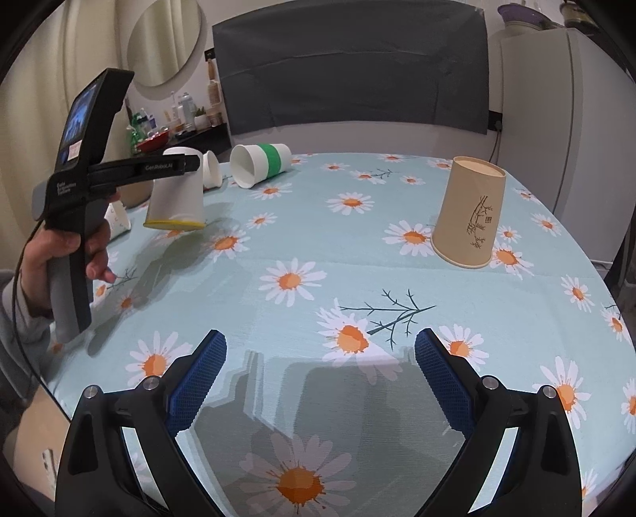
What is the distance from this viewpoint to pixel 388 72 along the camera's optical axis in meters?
0.69

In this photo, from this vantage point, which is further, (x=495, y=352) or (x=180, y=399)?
(x=495, y=352)

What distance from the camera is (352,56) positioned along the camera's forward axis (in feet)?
2.22

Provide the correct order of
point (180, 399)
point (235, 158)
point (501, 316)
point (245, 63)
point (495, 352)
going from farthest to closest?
point (245, 63)
point (235, 158)
point (501, 316)
point (495, 352)
point (180, 399)

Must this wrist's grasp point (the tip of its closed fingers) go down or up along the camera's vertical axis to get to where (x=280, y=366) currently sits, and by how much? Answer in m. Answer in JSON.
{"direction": "down", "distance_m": 0.028}

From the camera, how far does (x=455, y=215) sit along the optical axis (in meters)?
0.18

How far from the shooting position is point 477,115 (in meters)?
0.70

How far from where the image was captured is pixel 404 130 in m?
0.84

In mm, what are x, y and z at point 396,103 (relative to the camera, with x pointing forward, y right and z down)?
(771, 313, -634)

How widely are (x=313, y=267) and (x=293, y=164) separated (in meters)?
0.32

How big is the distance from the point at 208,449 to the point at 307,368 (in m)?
0.08

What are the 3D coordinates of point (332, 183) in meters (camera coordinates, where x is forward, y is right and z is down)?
(0.355, 0.024, -0.122)

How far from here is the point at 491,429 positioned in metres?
0.04

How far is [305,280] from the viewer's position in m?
0.20

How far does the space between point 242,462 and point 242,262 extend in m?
0.18

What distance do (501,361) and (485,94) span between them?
1.06 m

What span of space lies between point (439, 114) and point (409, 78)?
0.624ft

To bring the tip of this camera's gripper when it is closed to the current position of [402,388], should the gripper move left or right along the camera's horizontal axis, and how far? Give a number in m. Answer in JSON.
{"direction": "right", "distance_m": 0.049}

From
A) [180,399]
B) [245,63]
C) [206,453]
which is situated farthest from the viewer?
[245,63]

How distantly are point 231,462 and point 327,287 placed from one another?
14.4 cm

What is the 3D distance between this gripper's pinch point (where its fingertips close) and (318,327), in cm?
3.7

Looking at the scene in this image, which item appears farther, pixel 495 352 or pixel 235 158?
pixel 235 158

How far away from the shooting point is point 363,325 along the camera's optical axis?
163mm

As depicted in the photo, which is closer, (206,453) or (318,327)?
(206,453)

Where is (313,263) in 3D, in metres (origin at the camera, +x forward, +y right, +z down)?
(0.218, -0.003, -0.002)

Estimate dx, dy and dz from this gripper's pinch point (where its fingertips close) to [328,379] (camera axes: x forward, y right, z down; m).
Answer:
(0.006, 0.006, 0.032)

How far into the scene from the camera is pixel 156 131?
942mm
